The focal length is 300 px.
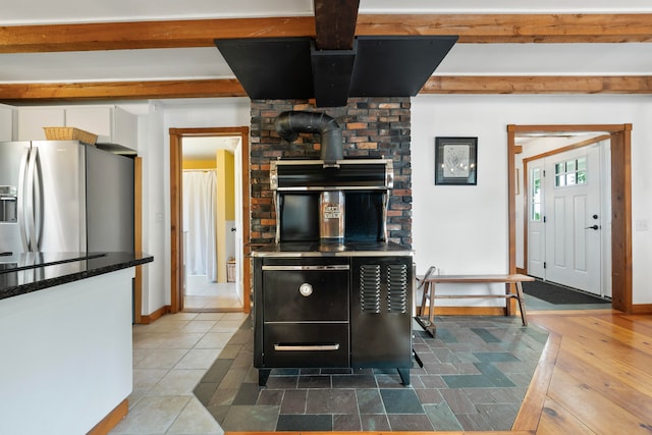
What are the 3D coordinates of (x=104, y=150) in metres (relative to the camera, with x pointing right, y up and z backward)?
(-2.31, 0.70, -3.08)

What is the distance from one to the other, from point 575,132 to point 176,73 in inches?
171

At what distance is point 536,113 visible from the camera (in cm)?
332

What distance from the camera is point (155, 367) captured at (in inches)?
87.9

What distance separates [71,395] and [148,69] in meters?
2.68

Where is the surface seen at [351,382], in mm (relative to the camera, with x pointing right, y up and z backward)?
(176, -1115, -2000)

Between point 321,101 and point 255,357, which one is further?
point 321,101

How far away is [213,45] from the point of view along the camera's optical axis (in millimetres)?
2158

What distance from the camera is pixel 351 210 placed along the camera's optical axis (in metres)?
2.74

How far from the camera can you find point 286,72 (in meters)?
2.42

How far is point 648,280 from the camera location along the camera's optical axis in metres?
3.32

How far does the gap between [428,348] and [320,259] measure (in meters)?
1.36

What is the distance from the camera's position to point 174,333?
2.87 m

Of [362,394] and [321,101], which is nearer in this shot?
[362,394]

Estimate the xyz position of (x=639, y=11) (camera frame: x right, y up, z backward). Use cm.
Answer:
(215, 142, -204)

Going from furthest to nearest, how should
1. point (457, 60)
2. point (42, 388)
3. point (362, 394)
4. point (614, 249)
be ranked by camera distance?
point (614, 249) > point (457, 60) > point (362, 394) > point (42, 388)

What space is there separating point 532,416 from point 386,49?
2484mm

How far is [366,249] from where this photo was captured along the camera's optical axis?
2.02 meters

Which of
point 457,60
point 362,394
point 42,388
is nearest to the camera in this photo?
point 42,388

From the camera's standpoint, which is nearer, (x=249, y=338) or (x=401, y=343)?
(x=401, y=343)

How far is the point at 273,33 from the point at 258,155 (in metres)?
1.11

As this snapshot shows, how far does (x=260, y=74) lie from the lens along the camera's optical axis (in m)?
2.44

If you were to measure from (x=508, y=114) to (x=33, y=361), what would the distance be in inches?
166
